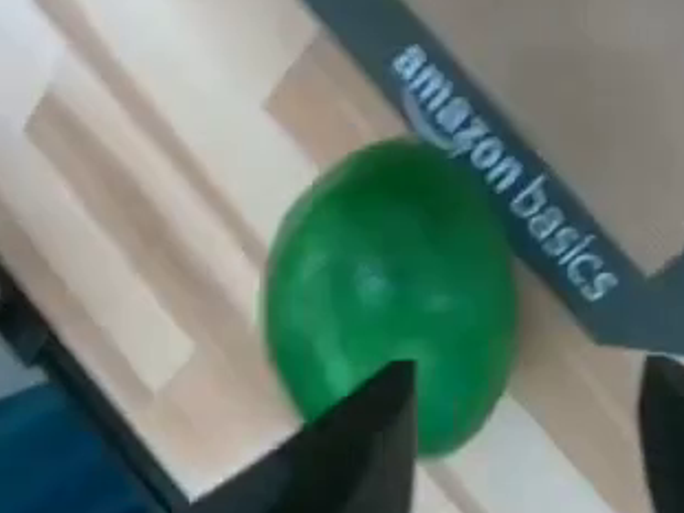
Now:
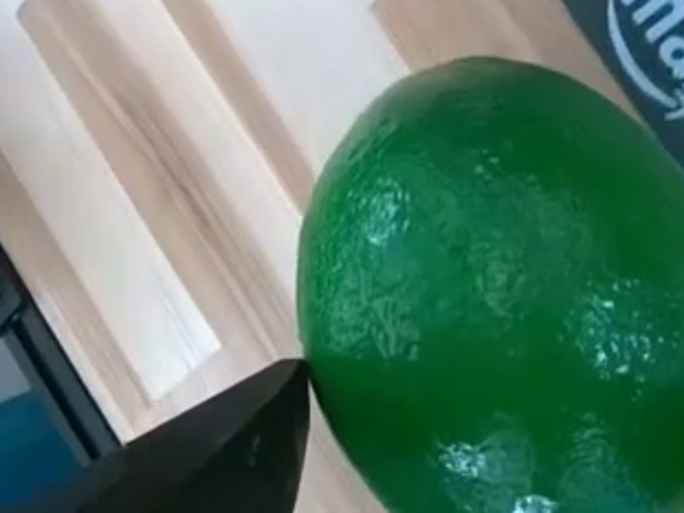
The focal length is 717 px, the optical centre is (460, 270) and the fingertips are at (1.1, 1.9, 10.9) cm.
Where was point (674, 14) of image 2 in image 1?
[444, 92]
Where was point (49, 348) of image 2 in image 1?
[70, 365]
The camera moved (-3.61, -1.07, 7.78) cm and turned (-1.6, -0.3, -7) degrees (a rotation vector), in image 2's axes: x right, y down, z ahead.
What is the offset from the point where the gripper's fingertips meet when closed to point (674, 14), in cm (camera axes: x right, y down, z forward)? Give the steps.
In image 1: (444, 92)
Lens distortion: small
With the camera's turn undone = (444, 92) rotated by (1.6, 0.3, 7) degrees = (471, 70)
Shift in x = 471 - 674 = -203 px
Pixels from centre = 471 - 460 = 11 px
Depth = (focal length × move right - pixels from centre × move ahead) / shift = (717 × (-3.61) - 11 × 7.78) / (-203) = (-2588.37 - 85.58) / (-203) = -2673.95 / (-203) = 13.2 cm
Right of the camera = (x - centre x) × depth / focal length = (674 - 460) × 13.2 / 717 = 3.9 cm
Down from the camera = (y - centre y) × depth / focal length = (14 - 270) × 13.2 / 717 = -4.7 cm
Offset = (right, down, depth) - fingertips = (3.9, -4.7, 13.2) - (1.1, 1.9, 10.9) = (2.8, -6.6, 2.3) cm
Would closing now pinch that exact spot? no
